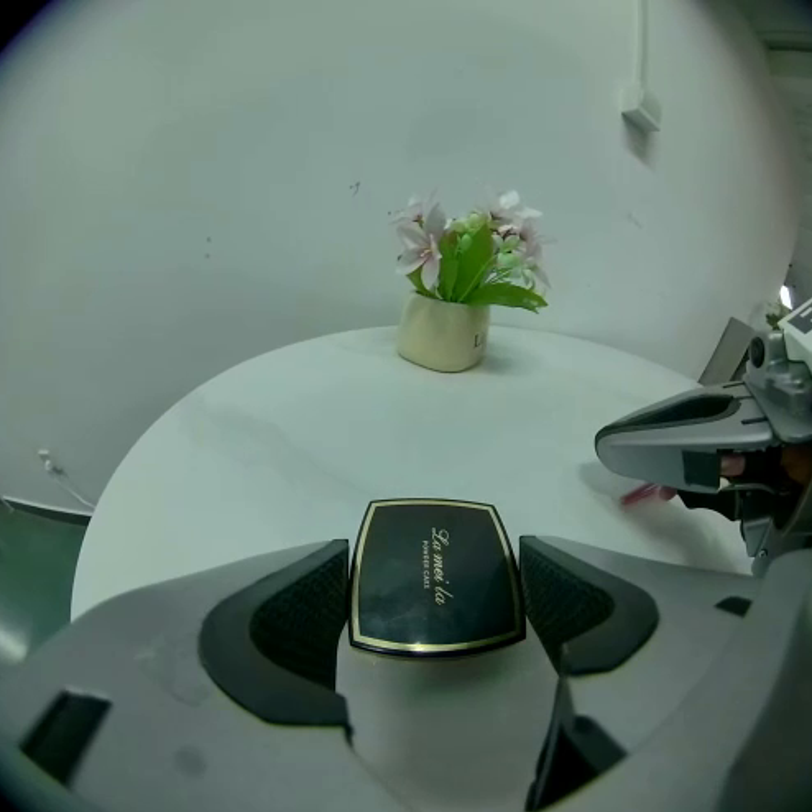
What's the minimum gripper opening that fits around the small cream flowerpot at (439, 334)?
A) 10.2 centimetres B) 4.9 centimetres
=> A)
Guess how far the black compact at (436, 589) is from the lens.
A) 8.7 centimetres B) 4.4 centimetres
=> A)
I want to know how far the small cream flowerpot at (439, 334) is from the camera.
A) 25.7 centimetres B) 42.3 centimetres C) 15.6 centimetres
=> A)
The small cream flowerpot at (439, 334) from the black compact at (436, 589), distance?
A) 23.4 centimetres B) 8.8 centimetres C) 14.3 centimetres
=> A)
